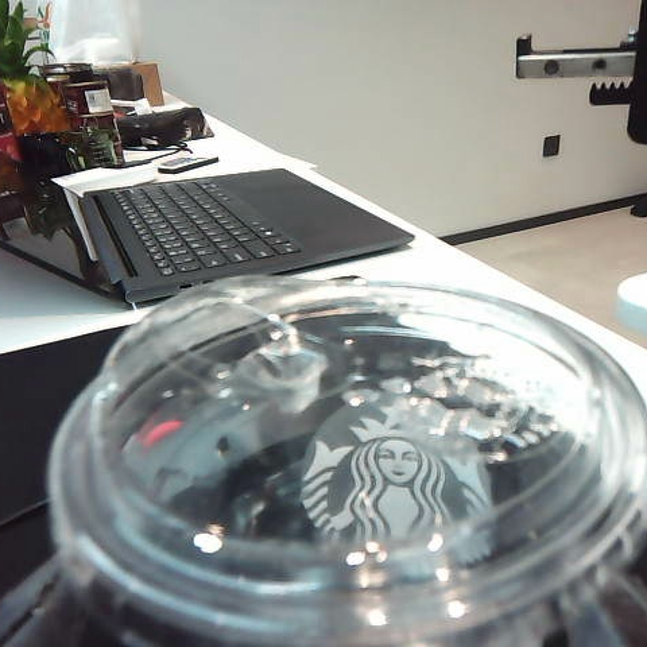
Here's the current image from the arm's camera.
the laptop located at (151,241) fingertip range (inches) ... 17.1
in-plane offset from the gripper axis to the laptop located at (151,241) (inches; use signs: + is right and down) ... (-6.9, 3.8)
